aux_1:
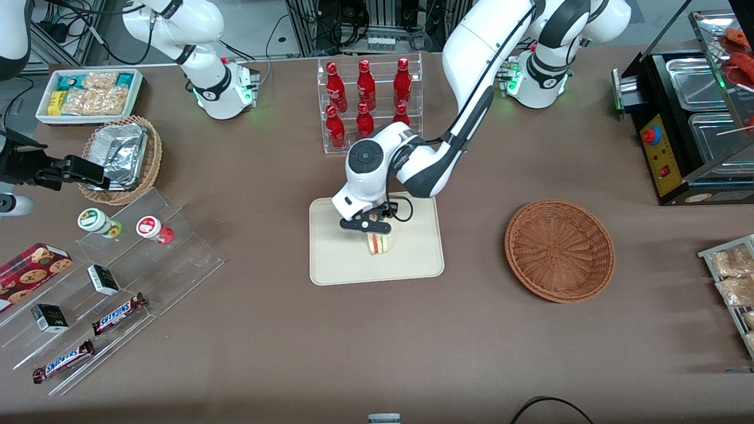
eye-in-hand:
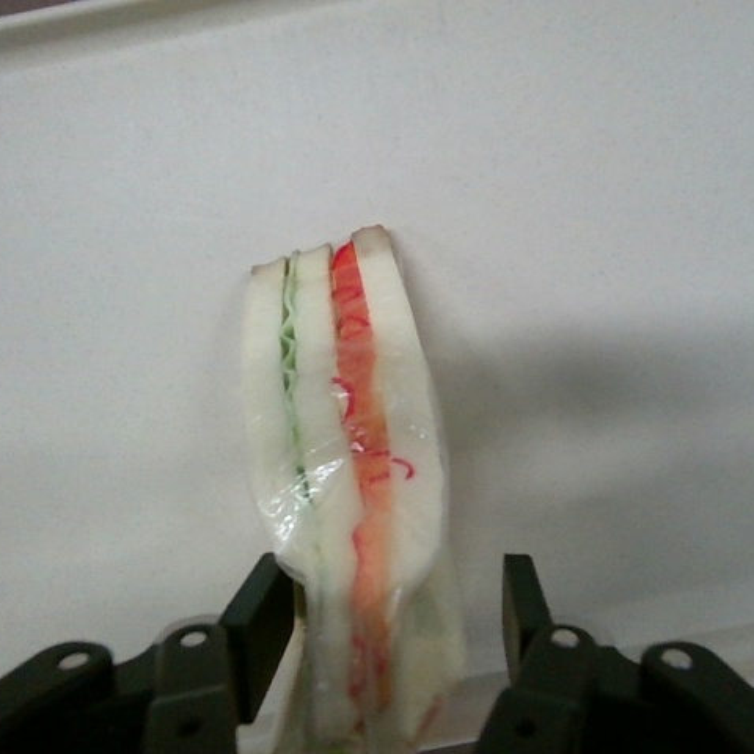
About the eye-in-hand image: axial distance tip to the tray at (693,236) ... 6 cm
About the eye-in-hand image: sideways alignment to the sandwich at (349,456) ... 1 cm left
